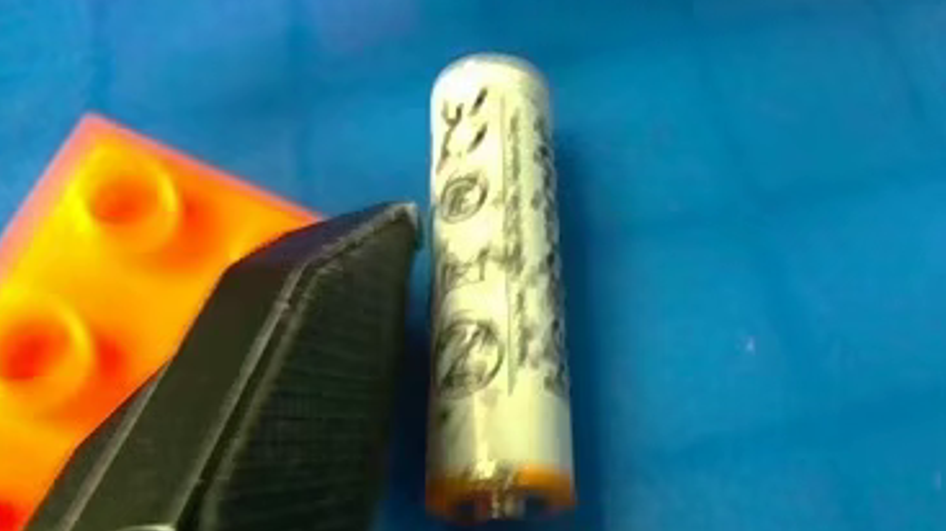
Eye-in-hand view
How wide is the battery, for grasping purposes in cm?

1.3

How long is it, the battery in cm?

5.0

